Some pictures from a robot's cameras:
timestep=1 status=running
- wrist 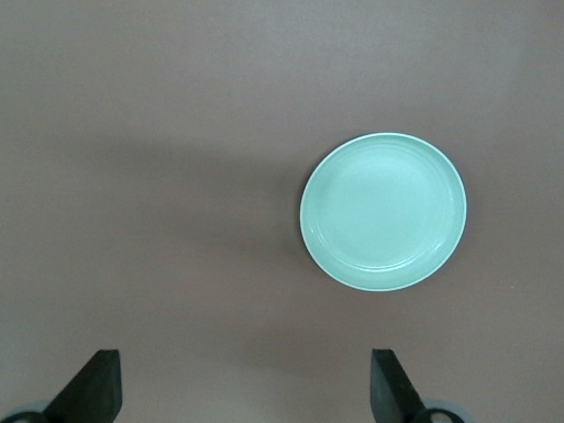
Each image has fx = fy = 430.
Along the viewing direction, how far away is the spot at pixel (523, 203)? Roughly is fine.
~53 cm

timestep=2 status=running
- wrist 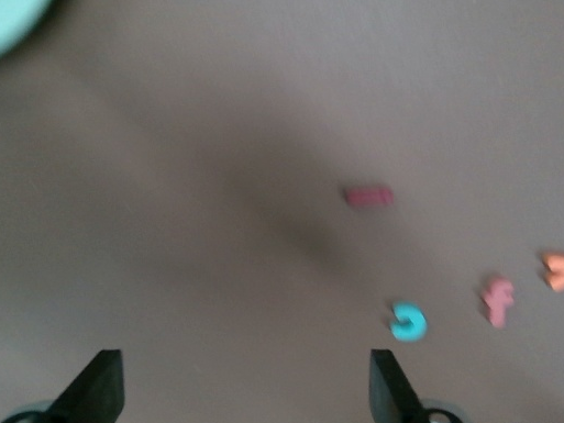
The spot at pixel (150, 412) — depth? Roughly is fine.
~34 cm

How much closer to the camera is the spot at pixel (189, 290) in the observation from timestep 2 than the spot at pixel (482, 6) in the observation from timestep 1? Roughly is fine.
16 cm

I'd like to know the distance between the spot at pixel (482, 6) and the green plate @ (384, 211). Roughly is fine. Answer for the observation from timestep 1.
~26 cm

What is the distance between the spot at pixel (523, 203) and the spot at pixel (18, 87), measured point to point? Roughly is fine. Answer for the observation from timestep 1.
~63 cm

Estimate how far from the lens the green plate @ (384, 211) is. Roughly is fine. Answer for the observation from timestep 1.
~53 cm

